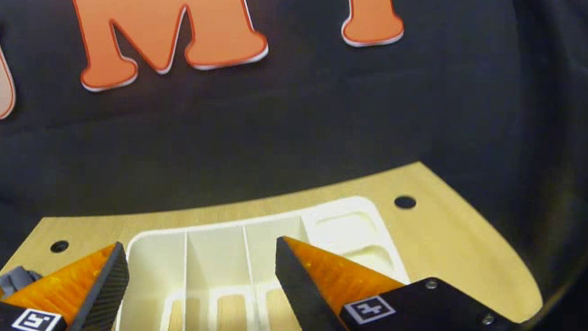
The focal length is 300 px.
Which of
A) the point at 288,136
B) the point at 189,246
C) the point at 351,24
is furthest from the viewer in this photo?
the point at 288,136

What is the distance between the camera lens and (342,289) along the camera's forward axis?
0.110 meters

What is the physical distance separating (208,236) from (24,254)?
22.61 inches

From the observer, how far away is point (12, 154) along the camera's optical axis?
1.471ft

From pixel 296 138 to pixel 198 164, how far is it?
0.222 metres

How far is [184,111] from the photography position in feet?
1.672

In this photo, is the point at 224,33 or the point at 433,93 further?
the point at 433,93

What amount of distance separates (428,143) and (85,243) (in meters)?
0.943

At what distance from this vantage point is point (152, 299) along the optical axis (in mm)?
385

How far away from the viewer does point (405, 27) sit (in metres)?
0.524

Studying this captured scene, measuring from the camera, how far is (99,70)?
0.406 metres

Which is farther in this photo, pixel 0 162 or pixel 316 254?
pixel 0 162

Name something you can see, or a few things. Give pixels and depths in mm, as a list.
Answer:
- bookshelf [187,268]: 387 mm

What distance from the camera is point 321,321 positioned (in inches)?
3.84

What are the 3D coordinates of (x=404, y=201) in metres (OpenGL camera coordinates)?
(0.276, -0.103, -0.663)

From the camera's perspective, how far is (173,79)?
0.461 meters

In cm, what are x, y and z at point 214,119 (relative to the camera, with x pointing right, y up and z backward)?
(-15.3, 10.1, -53.8)

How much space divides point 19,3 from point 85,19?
0.170m
